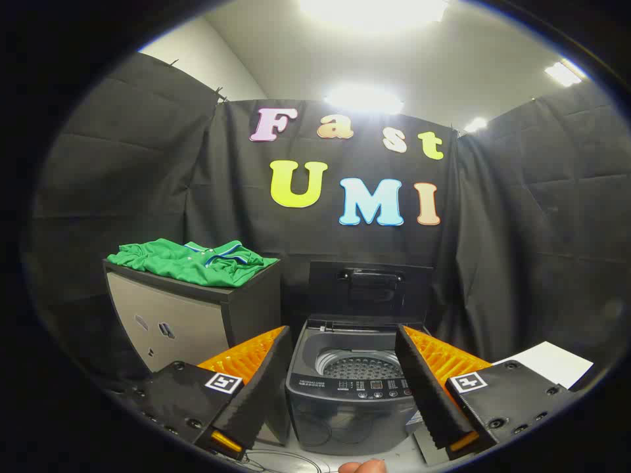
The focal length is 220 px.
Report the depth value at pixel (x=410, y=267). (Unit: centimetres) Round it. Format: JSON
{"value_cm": 53}
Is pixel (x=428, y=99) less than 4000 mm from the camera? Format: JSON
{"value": true}
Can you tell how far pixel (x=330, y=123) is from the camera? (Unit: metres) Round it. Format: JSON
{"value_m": 1.20}
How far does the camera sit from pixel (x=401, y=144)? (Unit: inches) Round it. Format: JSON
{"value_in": 48}
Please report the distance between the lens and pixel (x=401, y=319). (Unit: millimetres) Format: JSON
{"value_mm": 538}
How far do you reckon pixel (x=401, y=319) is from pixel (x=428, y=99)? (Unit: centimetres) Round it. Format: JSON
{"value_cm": 241}
